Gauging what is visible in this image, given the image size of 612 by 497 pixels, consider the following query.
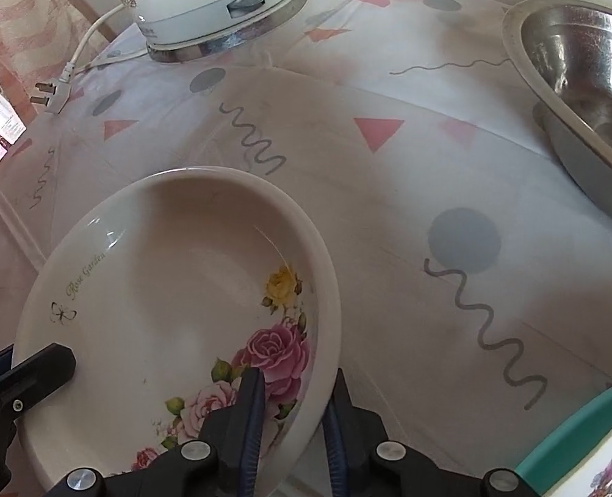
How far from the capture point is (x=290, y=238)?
0.446 feet

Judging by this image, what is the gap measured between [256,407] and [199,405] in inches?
1.87

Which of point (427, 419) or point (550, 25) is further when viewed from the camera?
point (550, 25)

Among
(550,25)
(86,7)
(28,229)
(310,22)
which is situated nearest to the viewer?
(550,25)

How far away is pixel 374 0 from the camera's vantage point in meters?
0.257

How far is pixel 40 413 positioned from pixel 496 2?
41.3 centimetres

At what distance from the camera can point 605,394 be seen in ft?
0.298

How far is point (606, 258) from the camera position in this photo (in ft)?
0.404

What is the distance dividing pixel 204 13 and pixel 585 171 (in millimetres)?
265

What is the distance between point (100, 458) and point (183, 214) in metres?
0.114

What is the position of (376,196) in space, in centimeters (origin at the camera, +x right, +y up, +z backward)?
(3.1, 2.3, -16.2)

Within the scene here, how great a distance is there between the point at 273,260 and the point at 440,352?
0.235ft

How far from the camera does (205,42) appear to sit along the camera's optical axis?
0.258m

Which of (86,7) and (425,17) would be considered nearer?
(425,17)

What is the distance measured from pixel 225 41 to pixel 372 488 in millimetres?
298

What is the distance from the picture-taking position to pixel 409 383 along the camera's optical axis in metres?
0.121

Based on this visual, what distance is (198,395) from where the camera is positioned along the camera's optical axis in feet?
0.434

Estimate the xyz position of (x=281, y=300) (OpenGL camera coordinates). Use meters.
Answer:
(-0.009, -0.019, -0.139)

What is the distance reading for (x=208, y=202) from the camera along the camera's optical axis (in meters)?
0.157

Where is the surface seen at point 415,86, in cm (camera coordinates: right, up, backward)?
(6.3, 9.4, -19.4)

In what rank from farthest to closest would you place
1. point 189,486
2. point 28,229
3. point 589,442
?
point 28,229
point 589,442
point 189,486

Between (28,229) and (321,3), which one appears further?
(321,3)

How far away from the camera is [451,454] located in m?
0.105
